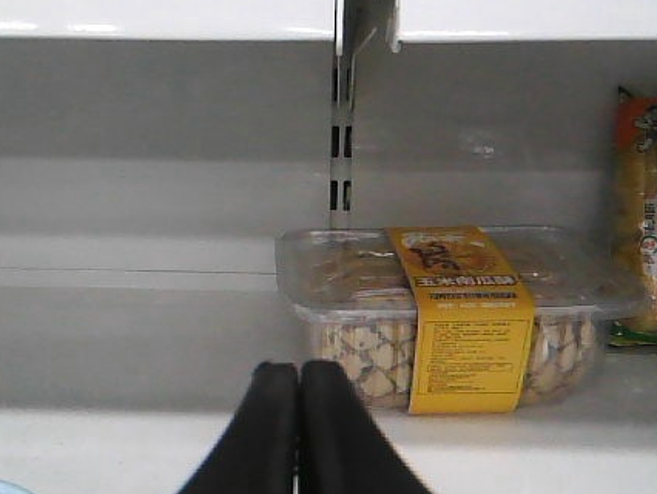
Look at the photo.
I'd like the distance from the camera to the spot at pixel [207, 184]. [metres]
0.673 metres

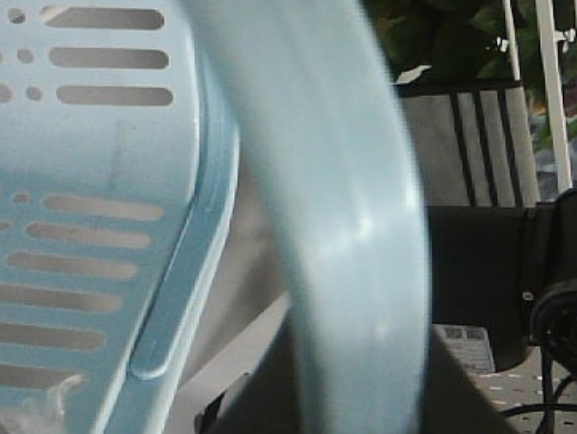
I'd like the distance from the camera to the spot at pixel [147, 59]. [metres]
0.298 metres

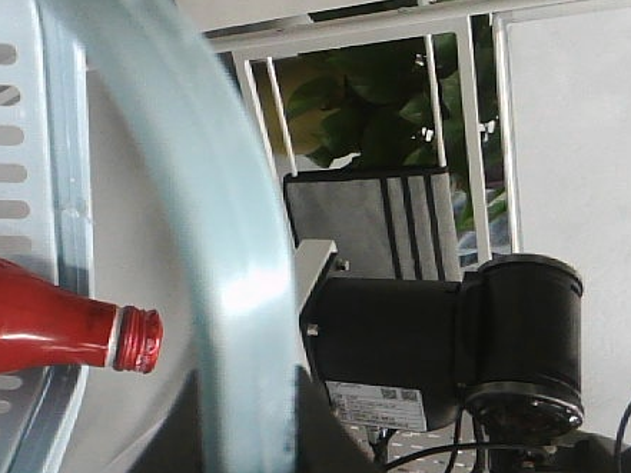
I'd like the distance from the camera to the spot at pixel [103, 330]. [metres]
0.277 metres

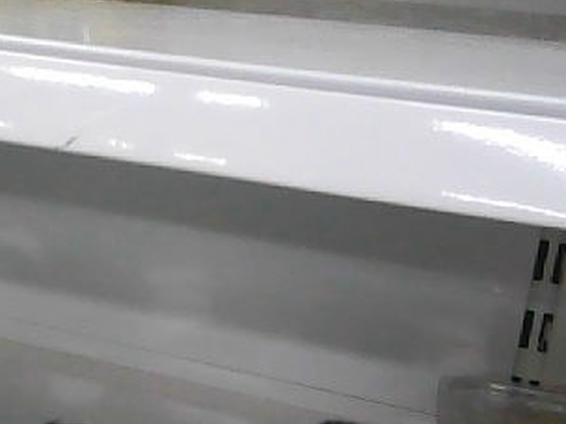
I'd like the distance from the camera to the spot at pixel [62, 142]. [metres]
0.284 metres

